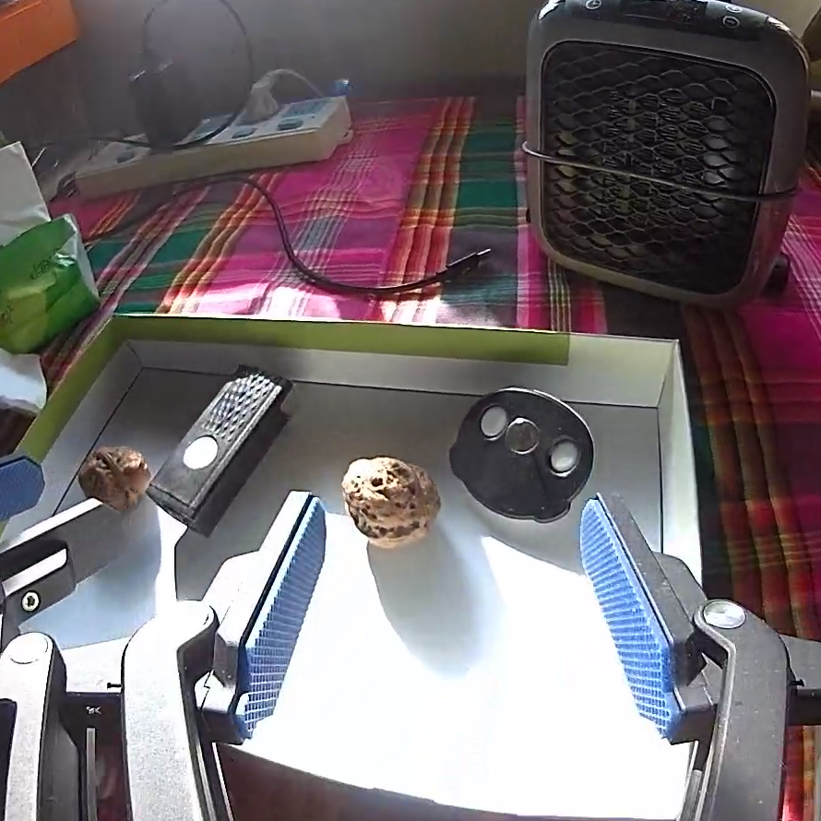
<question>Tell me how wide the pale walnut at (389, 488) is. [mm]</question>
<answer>About 27 millimetres.</answer>
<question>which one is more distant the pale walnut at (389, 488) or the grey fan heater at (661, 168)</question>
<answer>Probably the grey fan heater.</answer>
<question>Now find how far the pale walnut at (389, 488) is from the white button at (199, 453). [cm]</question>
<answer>I'd say 7.3 centimetres.</answer>
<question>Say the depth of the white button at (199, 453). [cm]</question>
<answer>It's roughly 18.3 centimetres from the lens.</answer>
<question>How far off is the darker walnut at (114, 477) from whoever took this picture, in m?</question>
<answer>The camera is 0.180 metres from the darker walnut at (114, 477).</answer>
